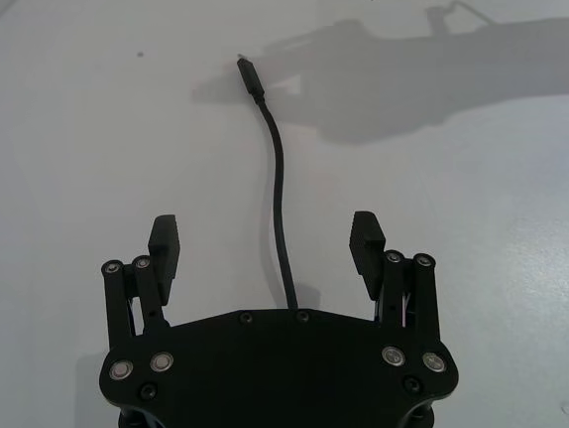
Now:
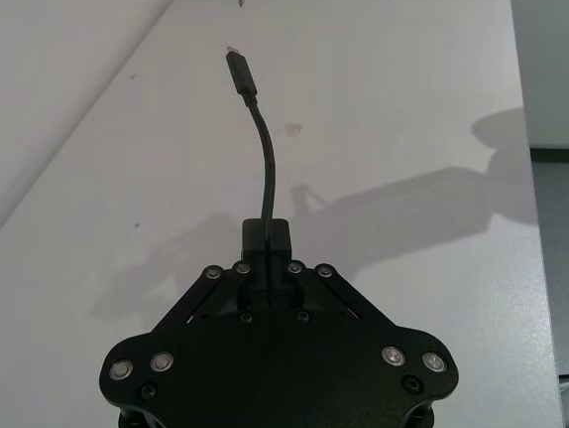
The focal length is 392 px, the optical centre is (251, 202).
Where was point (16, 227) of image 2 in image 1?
[5, 39]
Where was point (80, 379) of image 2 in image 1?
[67, 209]
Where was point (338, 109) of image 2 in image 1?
out of view
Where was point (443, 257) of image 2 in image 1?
[526, 130]
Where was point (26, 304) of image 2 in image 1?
[11, 122]
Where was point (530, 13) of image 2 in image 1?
out of view
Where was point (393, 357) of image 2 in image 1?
on the gripper
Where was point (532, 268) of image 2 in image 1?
out of view
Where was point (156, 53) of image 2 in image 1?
out of view
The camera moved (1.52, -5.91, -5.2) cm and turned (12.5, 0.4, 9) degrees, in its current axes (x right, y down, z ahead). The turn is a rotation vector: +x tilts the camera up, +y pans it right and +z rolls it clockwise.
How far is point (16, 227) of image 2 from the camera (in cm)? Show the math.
In image 1: (5, 39)
Lens distortion: small
With the camera's turn undone = (5, 39) rotated by (-12.5, -0.4, -9) degrees = (-1, 169)
Shift in y = 169 − 227 = -58 px
Pixels from centre = 169 − 202 = -33 px
Depth = (focal length × move down − pixels from centre × move ahead) ÷ shift = (392 × (-5.91) − (-33) × (-5.2)) ÷ (-58) = (-2316.72 − 171.6) ÷ (-58) = -2488.32 ÷ (-58) = 42.9 cm
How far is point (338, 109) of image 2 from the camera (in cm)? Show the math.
In image 1: out of view, so can't triangulate
Estimated depth ≈ 42.1 cm
